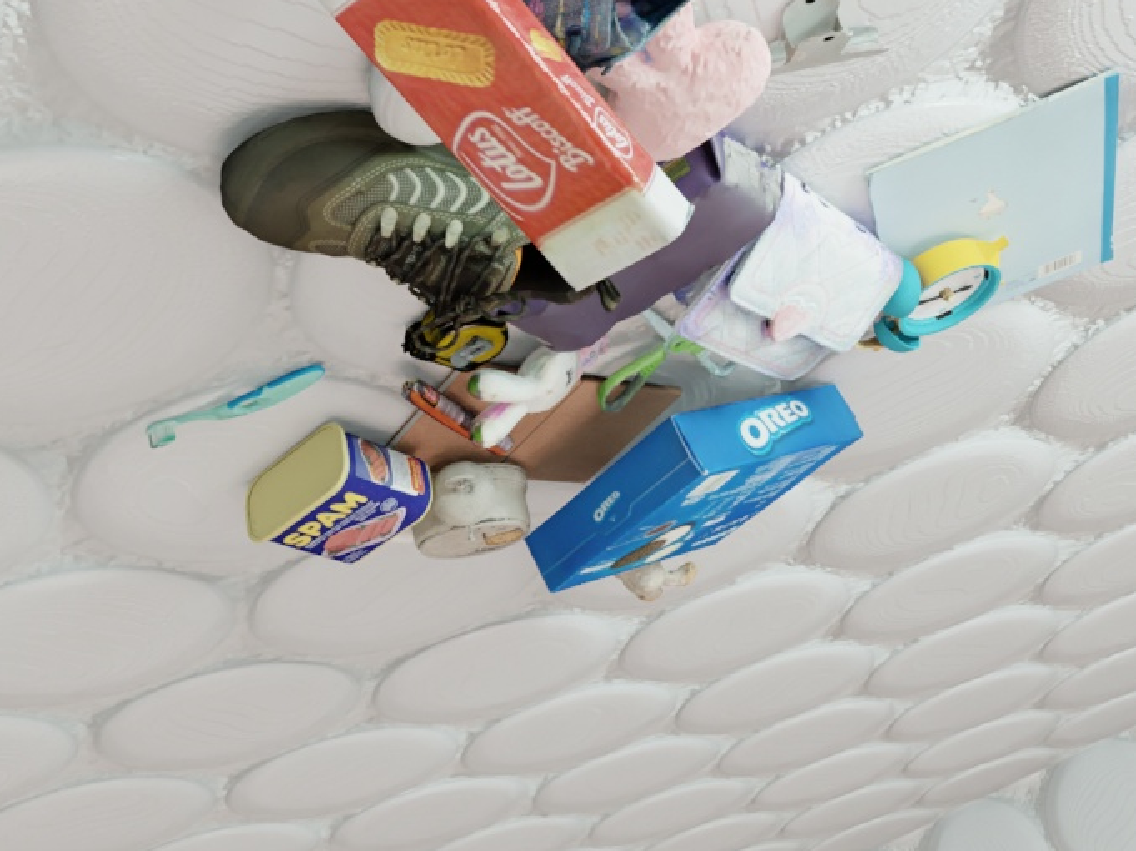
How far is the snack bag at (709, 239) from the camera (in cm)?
99.0
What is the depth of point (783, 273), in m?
1.03
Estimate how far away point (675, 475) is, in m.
1.23
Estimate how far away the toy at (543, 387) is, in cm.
110.1
